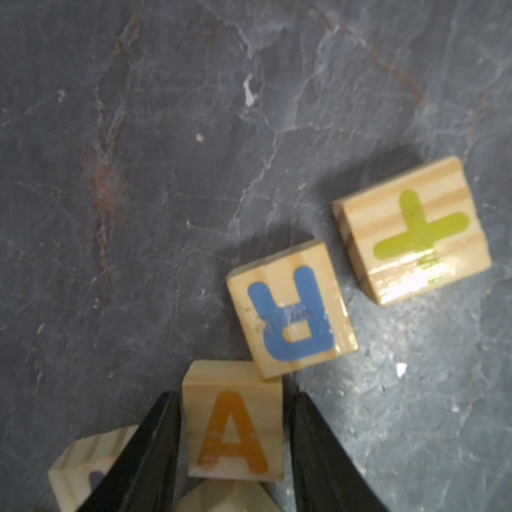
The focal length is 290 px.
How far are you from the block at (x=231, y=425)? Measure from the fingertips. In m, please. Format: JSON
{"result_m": 0.01}
